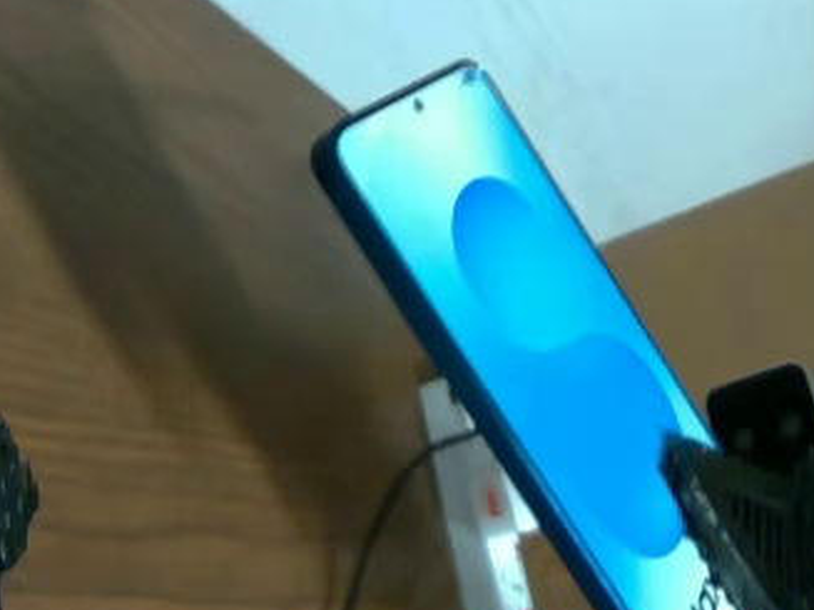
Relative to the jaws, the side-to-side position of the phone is 0.2 inches to the right.
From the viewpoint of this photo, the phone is 7.3 inches away.
